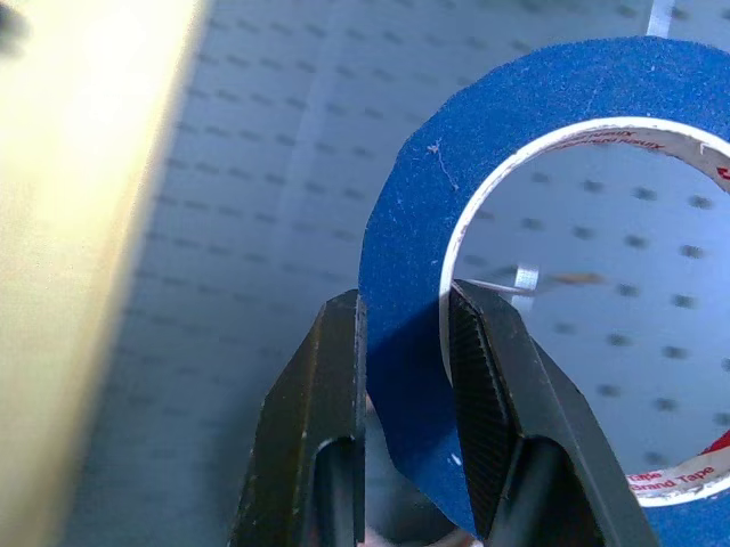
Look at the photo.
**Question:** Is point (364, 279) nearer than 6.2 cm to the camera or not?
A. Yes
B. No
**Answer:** B

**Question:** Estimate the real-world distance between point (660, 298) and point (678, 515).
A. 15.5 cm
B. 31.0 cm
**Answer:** A

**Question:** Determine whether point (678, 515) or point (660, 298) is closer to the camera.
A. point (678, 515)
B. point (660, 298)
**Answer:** A

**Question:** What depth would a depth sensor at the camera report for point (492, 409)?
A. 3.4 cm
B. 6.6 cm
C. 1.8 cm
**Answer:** B

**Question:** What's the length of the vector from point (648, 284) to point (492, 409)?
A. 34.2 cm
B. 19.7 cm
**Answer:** B

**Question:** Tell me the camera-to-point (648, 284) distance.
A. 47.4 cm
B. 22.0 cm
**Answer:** B

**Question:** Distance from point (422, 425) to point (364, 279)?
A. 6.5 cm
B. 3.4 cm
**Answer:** B

